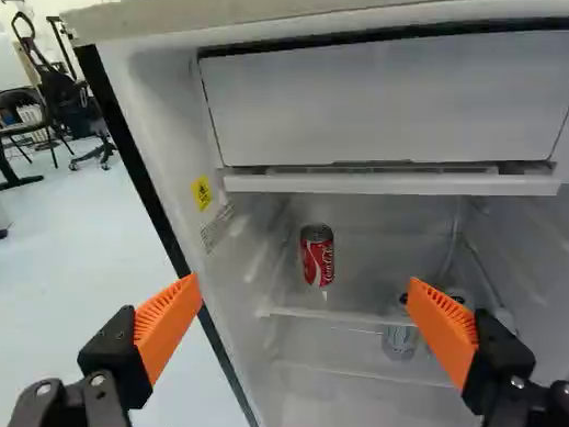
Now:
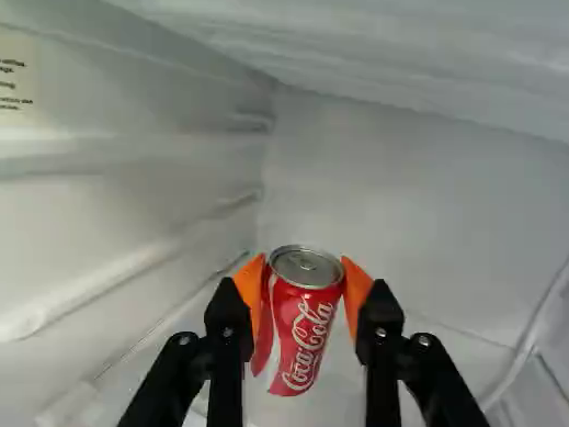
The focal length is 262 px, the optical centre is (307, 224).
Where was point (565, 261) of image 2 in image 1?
hidden
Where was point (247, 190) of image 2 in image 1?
[285, 197]
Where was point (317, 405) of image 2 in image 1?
[357, 293]
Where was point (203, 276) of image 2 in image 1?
[281, 247]
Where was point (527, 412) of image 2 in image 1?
[460, 261]
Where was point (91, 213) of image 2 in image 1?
[253, 236]
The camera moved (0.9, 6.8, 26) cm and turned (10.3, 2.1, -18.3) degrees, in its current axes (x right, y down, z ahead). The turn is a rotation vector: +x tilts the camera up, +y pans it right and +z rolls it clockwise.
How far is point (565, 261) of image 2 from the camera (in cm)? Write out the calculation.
Same point in image 1: hidden, so can't triangulate
Depth ≈ 27.7 cm
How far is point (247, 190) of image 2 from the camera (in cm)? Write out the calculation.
Same point in image 1: (285, 197)
Lens distortion: small
With the camera's turn undone = (285, 197) rotated by (-10.3, -2.1, 18.3) degrees = (278, 236)
Parallax in y = 236 - 190 = 46 px
Pixels from centre = 236 - 224 = 12 px
Depth = (focal length * move down - pixels from centre * move ahead) / parallax = (262 * 6.8 - 12 * 26) / 46 = (1781.6 - 312) / 46 = 1469.6 / 46 = 31.9 cm
